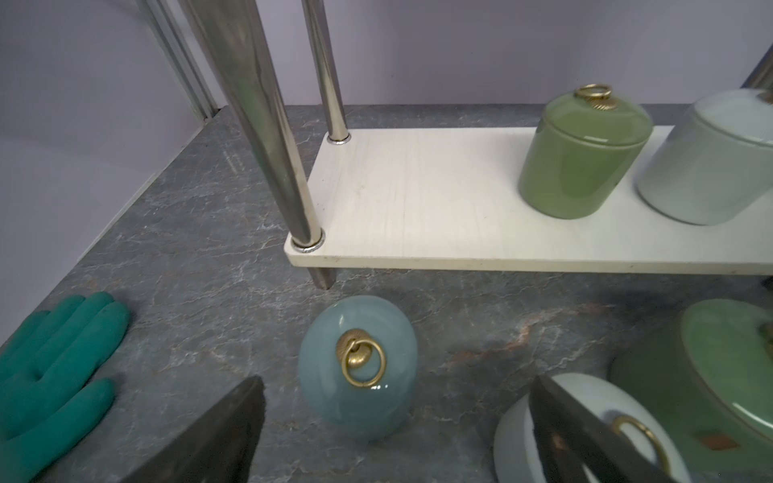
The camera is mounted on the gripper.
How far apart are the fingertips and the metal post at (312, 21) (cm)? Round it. about 30 cm
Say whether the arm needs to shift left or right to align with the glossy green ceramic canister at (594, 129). right
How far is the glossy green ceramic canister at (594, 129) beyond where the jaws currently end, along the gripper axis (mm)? about 148 mm
